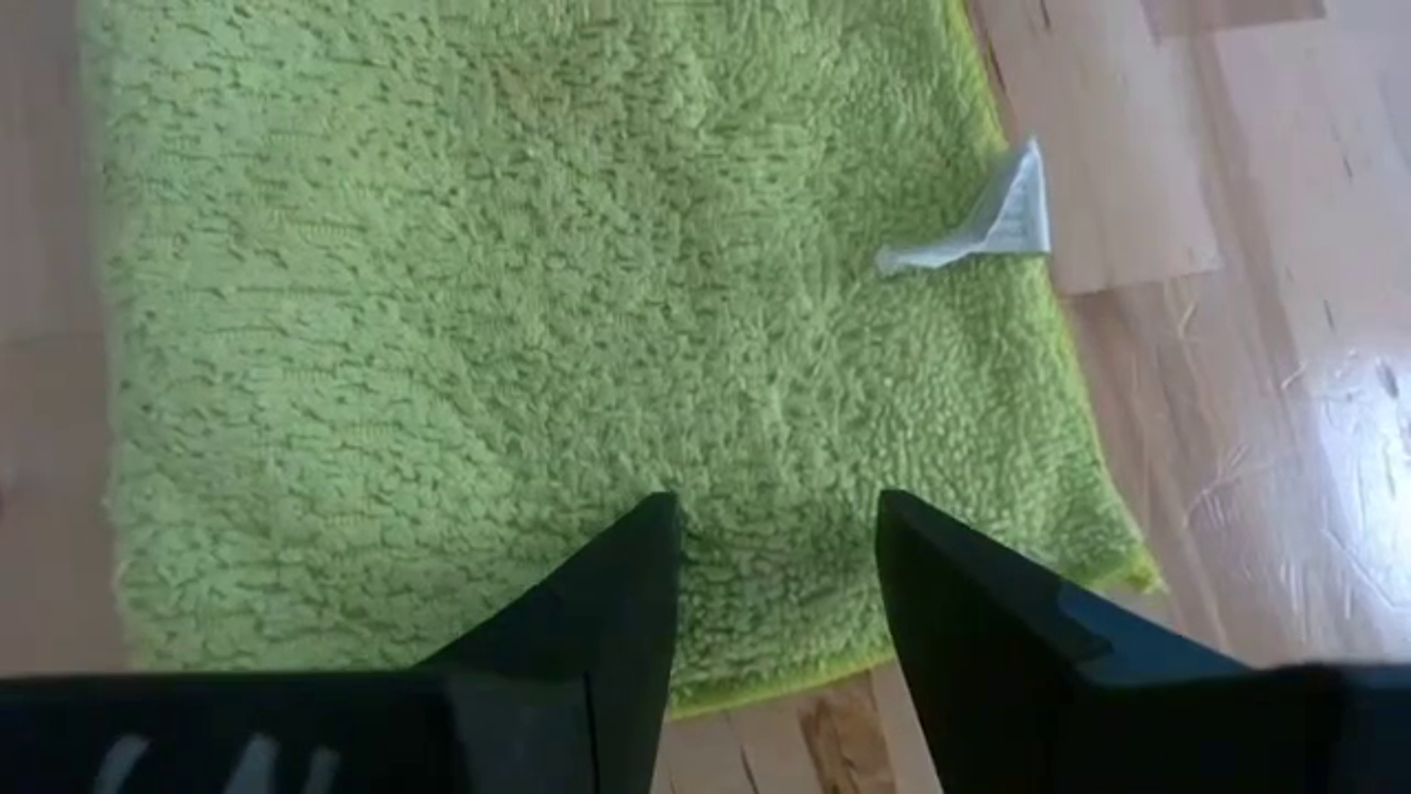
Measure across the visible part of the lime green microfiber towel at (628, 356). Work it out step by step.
True size ≈ 15.0 cm
Opposite edges: (115, 356), (1072, 356)
Apparent size = 1072 - 115 = 957 px
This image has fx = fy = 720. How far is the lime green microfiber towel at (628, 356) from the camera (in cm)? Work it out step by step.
Depth = focal length * true size / apparent size = 720 * 15.0 / 957 = 11.3 cm
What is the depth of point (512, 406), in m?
0.107
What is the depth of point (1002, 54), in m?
0.137
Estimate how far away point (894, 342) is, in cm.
12.2
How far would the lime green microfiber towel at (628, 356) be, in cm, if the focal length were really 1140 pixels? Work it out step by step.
Depth = focal length * true size / apparent size = 1140 * 15.0 / 957 = 17.9 cm
